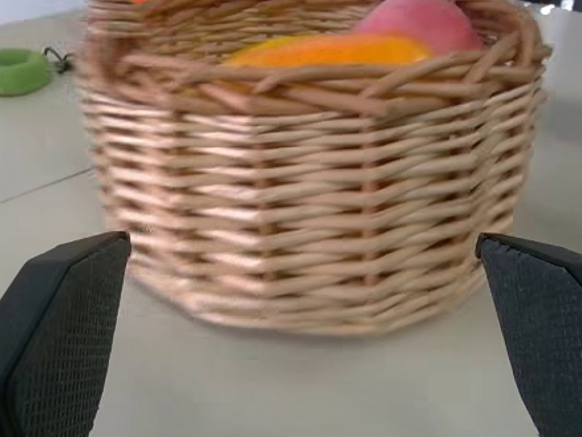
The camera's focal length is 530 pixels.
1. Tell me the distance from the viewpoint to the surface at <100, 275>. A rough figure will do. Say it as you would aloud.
Eighty-seven millimetres.
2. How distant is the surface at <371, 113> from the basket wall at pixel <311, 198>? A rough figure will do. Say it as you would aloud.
Thirty-four millimetres.
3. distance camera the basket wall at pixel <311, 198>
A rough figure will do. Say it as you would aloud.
One hundred seventy-four millimetres.
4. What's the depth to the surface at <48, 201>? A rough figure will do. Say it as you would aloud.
Two hundred ninety-seven millimetres.
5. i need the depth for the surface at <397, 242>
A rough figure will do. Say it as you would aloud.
One hundred eighty-eight millimetres.
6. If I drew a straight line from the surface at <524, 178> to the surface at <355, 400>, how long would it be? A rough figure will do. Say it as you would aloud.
One hundred six millimetres.
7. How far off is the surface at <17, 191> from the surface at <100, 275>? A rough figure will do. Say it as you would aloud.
Two hundred fifty-five millimetres.
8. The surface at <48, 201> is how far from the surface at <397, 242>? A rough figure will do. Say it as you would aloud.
Two hundred eight millimetres.
